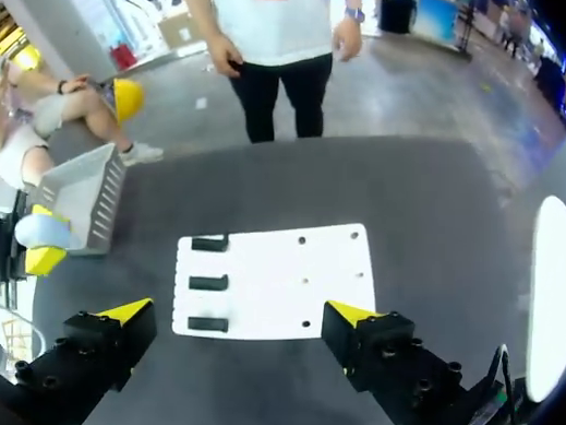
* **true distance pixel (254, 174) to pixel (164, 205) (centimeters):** 17.9
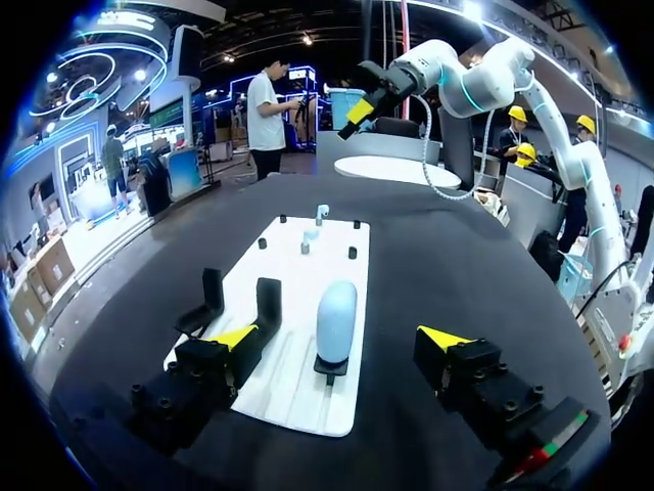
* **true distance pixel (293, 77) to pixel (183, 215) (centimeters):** 498.8
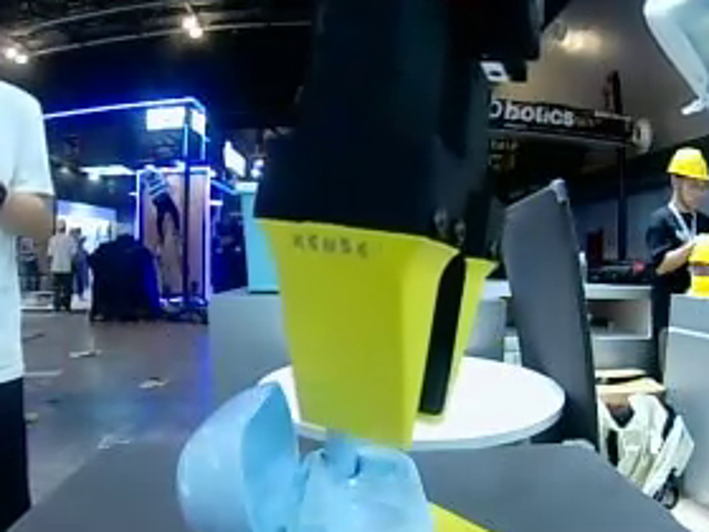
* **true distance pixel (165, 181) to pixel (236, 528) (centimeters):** 634.4
